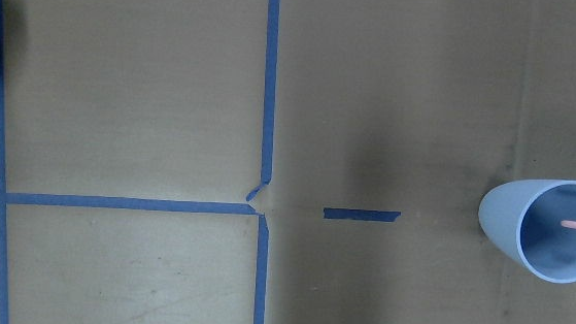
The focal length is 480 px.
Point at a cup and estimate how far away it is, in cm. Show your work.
Position in the image: (521, 212)
Edge pixels: (547, 180), (547, 280)
Size in pixels = 280 - 180 = 100 px
Physical size ~ 7.9 cm
Distance from the camera = focal length * physical size / size in pixels = 480 * 7.9 / 100 = 37.9 cm
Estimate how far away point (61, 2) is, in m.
0.416
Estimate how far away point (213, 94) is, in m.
0.434
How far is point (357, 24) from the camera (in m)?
0.433
